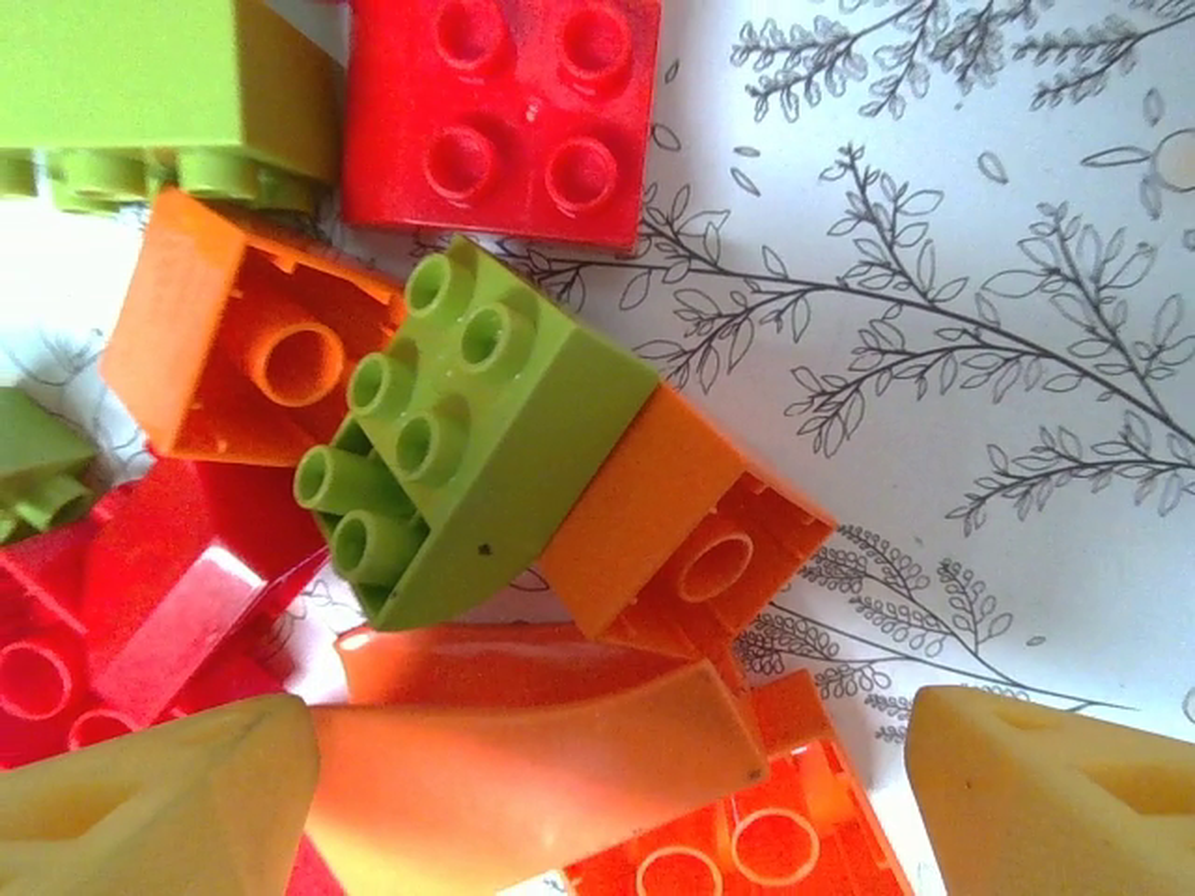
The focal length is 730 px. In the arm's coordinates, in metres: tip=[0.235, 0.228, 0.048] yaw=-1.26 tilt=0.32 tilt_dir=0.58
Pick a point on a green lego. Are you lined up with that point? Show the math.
Green lego: pixel (495, 402)
Where the gripper would land: (612, 722)
Offset right in the picture ≈ -0.014 m
Offset up in the picture ≈ 0.042 m
Picture right, in the arm's axes = (cos(yaw), sin(yaw)) = (cos(-1.26), sin(-1.26)) = (0.306, -0.952)
Picture up, in the arm's axes = (-sin(yaw), cos(yaw)) = (0.952, 0.306)
Move = offset right × picture right + offset up × picture up = -0.014 × (0.306, -0.952) + 0.042 × (0.952, 0.306) = (0.036, 0.026) m
Target = tip + move = (0.235, 0.228) + (0.036, 0.026) = (0.271, 0.254) m
Length of the move = √(0.036² + 0.026²) = 0.044 m
Lined up (within 0.02 m)? 0.044 ≥ 0.02, so no
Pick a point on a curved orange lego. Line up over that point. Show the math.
Curved orange lego: pixel (508, 751)
Where the gripper would land: (612, 722)
Offset right in the picture ≈ -0.014 m
Offset up in the picture ≈ -0.004 m
Picture right, in the arm's axes = (cos(yaw), sin(yaw)) = (cos(-1.26), sin(-1.26)) = (0.306, -0.952)
Picture up, in the arm's axes = (-sin(yaw), cos(yaw)) = (0.952, 0.306)
Move = offset right × picture right + offset up × picture up = -0.014 × (0.306, -0.952) + (-0.004) × (0.952, 0.306) = (-0.008, 0.012) m
Target = tip + move = (0.235, 0.228) + (-0.008, 0.012) = (0.227, 0.240) m
Length of the move = √((-0.008)² + 0.012²) = 0.014 m
Lined up before moving (within 0.02 m)? 0.014 < 0.02, so yes
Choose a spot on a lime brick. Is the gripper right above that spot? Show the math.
Lime brick: pixel (43, 456)
Where the gripper would land: (612, 722)
Offset right in the picture ≈ -0.095 m
Offset up in the picture ≈ 0.032 m
Picture right, in the arm's axes = (cos(yaw), sin(yaw)) = (cos(-1.26), sin(-1.26)) = (0.306, -0.952)
Picture up, in the arm's axes = (-sin(yaw), cos(yaw)) = (0.952, 0.306)
Move = offset right × picture right + offset up × picture up = -0.095 × (0.306, -0.952) + 0.032 × (0.952, 0.306) = (0.001, 0.100) m
Target = tip + move = (0.235, 0.228) + (0.001, 0.100) = (0.236, 0.328) m
Length of the move = √(0.001² + 0.100²) = 0.100 m
Lined up (within 0.02 m)? 0.100 ≥ 0.02, so no
